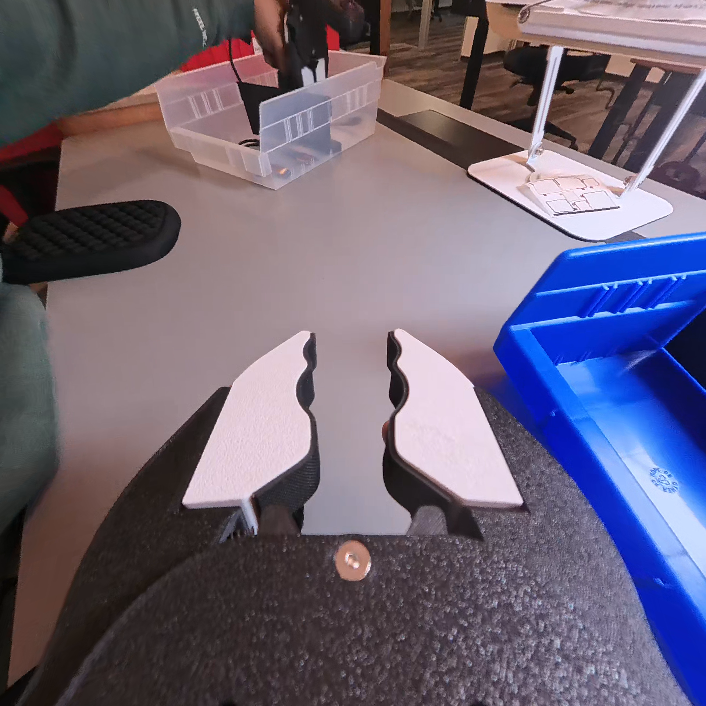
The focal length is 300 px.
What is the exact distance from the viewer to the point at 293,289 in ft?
0.989

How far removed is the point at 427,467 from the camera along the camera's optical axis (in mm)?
69

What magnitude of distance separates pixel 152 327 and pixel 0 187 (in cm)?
93.4

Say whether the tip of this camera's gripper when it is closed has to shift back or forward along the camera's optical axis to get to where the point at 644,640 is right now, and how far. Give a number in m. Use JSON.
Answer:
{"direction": "back", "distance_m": 0.100}

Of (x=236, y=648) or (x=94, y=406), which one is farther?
(x=94, y=406)

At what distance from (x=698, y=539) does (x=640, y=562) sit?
7.8cm

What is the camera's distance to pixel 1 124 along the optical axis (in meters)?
0.290

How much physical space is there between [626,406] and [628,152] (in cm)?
299.9

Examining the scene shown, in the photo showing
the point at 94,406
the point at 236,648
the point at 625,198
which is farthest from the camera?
the point at 625,198

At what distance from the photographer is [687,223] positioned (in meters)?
0.356

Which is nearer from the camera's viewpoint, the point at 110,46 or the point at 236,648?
the point at 236,648

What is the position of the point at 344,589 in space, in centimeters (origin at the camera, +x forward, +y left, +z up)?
(4.6, 0.1, -3.7)

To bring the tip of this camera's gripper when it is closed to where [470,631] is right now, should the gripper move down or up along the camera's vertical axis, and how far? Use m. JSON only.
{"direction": "down", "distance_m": 0.048}

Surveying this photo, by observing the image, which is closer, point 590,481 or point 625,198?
point 590,481

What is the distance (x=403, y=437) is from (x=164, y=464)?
0.190ft

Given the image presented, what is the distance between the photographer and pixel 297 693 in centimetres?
3.7

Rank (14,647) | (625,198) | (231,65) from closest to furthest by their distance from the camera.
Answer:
(14,647), (625,198), (231,65)

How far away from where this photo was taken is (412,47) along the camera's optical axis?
4.676m

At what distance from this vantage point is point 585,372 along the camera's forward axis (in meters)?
0.234

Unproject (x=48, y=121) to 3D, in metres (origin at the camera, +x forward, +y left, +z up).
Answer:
(0.316, 0.325, 0.248)

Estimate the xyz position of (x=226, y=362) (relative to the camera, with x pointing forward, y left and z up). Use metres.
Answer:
(0.249, 0.106, -0.008)

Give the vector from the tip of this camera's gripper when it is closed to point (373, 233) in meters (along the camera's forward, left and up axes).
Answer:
(0.213, -0.025, 0.136)

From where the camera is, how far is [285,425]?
0.080 meters

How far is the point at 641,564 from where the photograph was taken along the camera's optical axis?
0.131 m

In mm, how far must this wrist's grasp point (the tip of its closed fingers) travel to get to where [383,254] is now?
218

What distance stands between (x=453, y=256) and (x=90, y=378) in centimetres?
36.0

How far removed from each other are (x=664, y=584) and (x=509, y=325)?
0.137 meters
